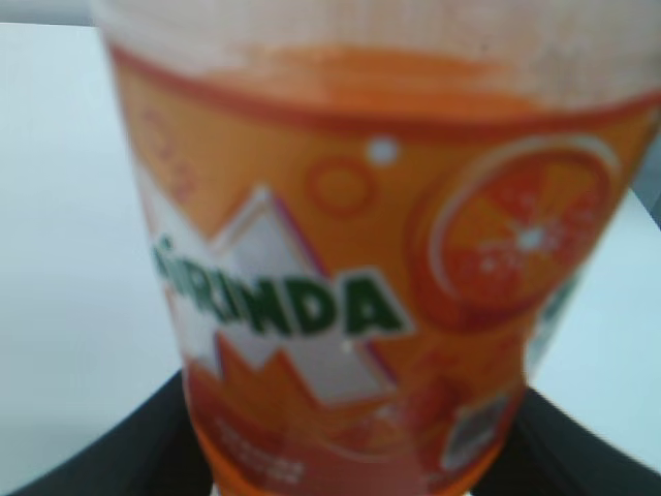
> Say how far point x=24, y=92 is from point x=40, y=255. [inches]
7.3 in
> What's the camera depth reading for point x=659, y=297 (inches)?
9.5 in
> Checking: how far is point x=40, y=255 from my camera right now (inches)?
9.6 in
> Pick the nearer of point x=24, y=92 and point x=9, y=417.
point x=9, y=417
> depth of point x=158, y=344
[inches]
8.2 in
